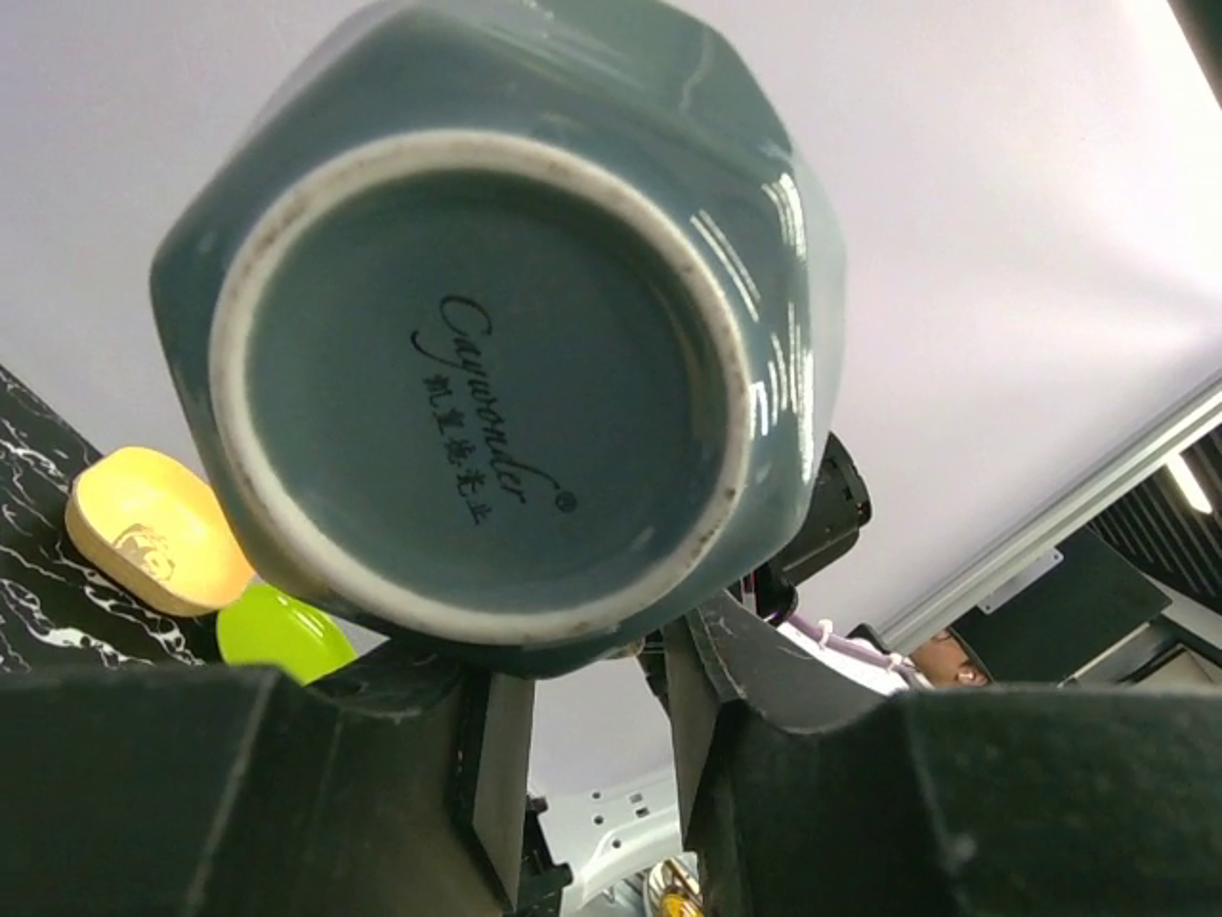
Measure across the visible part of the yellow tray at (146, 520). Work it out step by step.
Physical size ≈ 14.3 cm
Edge pixels: (84, 472), (238, 595)
Size in pixels = sqrt((238 - 84)^2 + (595 - 472)^2) = 197 px
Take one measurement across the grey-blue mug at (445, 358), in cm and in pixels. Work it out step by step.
Physical size ≈ 7.2 cm
Edge pixels: (218, 496), (792, 149)
Size in pixels = sqrt((792 - 218)^2 + (496 - 149)^2) = 671 px
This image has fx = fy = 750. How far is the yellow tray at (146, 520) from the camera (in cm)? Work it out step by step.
Depth = focal length * physical size / size in pixels = 750 * 14.3 / 197 = 54.4 cm
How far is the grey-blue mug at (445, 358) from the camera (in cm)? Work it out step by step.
Depth = focal length * physical size / size in pixels = 750 * 7.2 / 671 = 8.0 cm
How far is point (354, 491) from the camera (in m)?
0.084
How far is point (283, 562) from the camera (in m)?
0.082
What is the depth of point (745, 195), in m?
0.074
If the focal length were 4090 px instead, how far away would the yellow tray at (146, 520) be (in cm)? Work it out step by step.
Depth = focal length * physical size / size in pixels = 4090 * 14.3 / 197 = 296.9 cm
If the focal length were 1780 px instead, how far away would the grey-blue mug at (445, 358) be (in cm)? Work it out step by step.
Depth = focal length * physical size / size in pixels = 1780 * 7.2 / 671 = 19.1 cm
